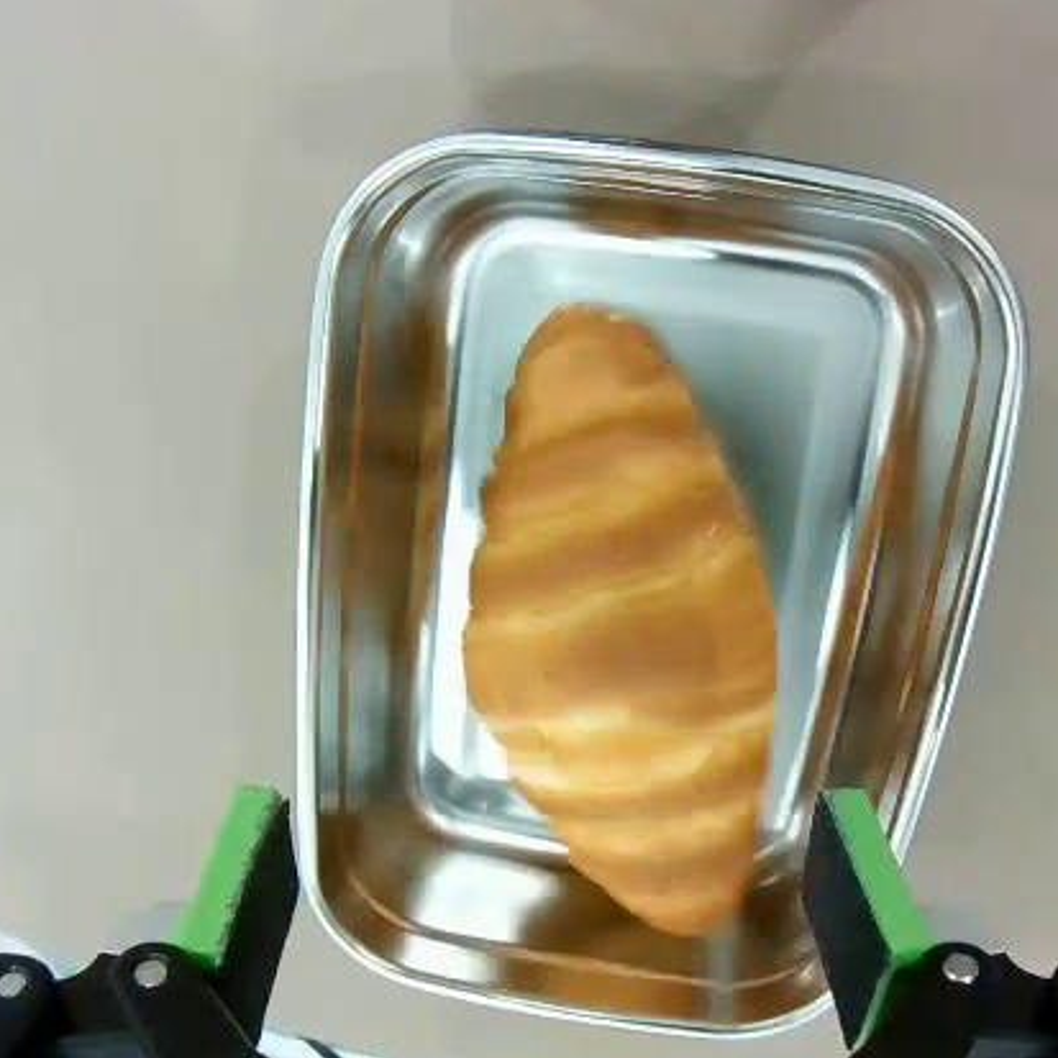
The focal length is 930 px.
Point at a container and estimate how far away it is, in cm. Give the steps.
Location: (838, 318)
Edge pixels: (304, 531), (967, 633)
Size in pixels = √((967 − 304)² + (633 − 531)²) = 671 px
Physical size ≈ 12.7 cm
Distance from the camera = focal length × physical size ÷ size in pixels = 930 × 12.7 ÷ 671 = 17.6 cm
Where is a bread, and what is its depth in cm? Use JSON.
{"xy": [623, 651], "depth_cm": 17.9}
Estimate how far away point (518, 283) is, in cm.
20.2
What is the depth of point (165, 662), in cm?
25.3
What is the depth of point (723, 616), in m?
0.182
